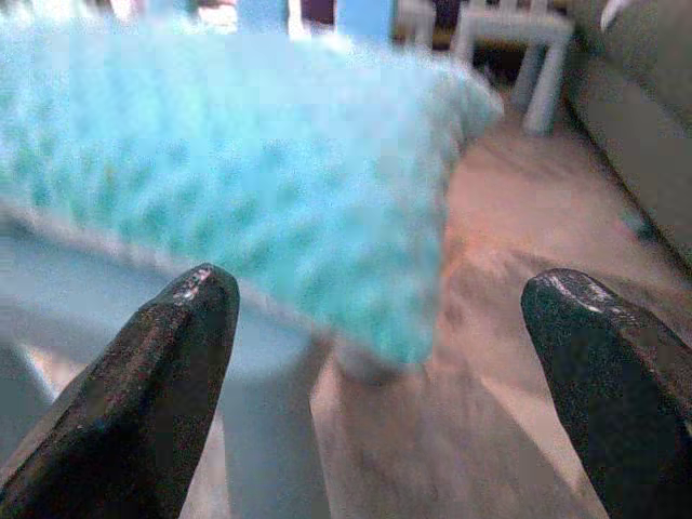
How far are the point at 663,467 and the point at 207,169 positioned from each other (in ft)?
0.508

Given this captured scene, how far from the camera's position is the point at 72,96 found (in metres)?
0.190

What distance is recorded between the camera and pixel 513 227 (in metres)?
0.837

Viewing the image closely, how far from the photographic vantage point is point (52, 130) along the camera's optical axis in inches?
7.27

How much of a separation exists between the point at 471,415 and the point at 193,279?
509 millimetres

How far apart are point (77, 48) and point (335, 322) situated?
0.184 metres

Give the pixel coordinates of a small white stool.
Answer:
[517,24]

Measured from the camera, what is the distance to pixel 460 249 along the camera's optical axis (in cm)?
78.5

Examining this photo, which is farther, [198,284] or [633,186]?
[633,186]

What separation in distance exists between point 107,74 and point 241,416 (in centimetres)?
16.4

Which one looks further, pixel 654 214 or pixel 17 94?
pixel 654 214

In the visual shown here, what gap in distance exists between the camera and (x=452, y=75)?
267 mm

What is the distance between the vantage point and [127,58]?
8.01 inches

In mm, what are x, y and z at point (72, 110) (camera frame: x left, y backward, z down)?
(117, -186, -63)

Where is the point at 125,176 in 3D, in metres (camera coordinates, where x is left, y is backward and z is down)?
(0.087, -0.172, -0.032)

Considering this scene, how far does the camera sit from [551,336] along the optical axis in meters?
0.090

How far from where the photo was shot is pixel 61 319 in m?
0.193

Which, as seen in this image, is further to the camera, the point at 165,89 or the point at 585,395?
the point at 165,89
